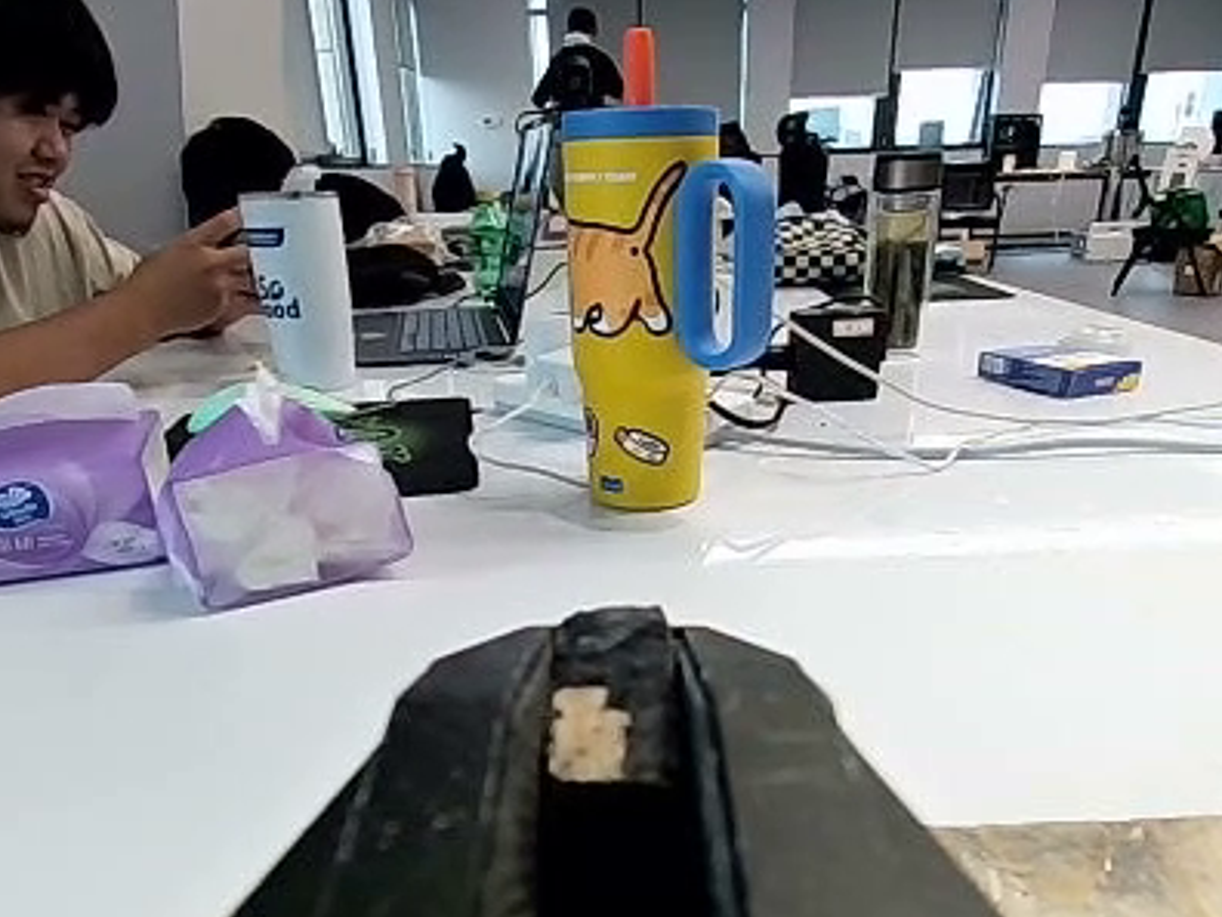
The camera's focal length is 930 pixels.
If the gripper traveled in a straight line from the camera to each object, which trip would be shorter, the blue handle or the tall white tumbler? the blue handle
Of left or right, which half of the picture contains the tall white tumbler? left
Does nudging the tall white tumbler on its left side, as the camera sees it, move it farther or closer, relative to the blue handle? closer
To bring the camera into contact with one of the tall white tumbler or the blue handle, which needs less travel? the blue handle
